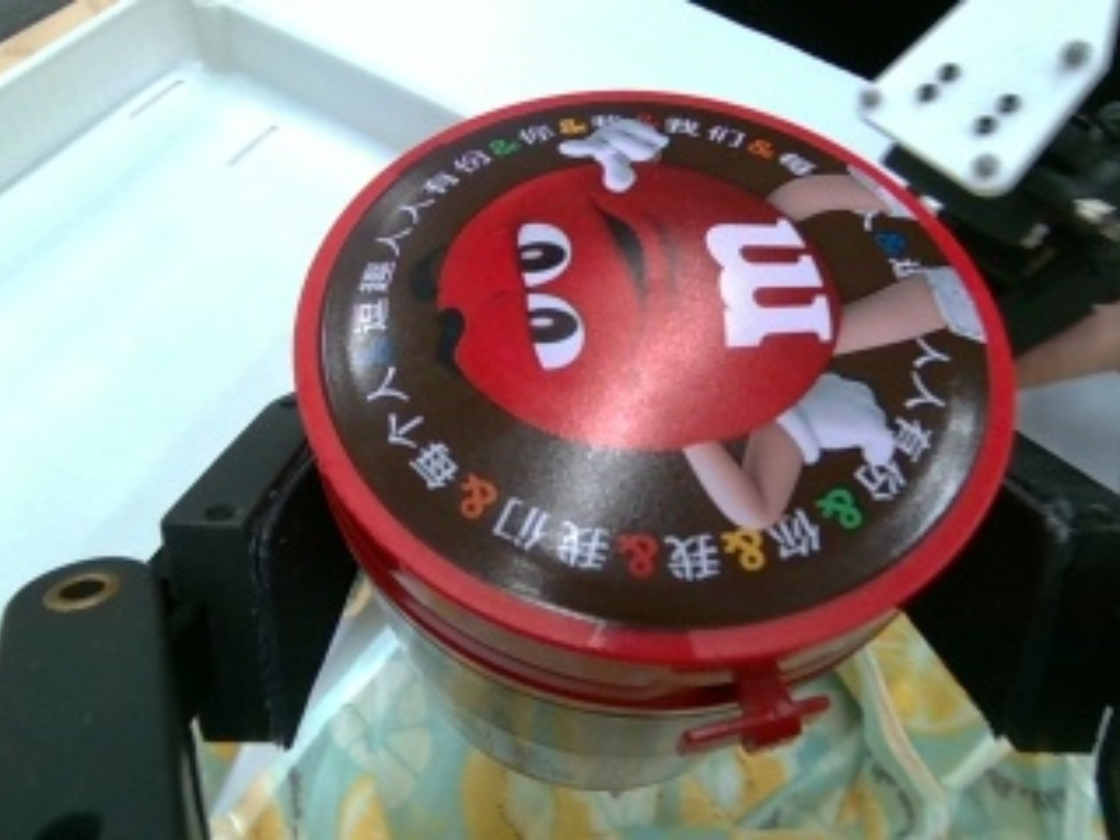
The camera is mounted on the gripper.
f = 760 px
Can you estimate how wide the red cartoon lid @ (652, 400) actually is? I need it in cm. A rough figure will do. Return JSON.
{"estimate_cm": 7}

Checking: how far is the shallow white tray @ (8, 295) from my camera right now? I need it in cm. A rough figure will do. Return JSON.
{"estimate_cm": 29}

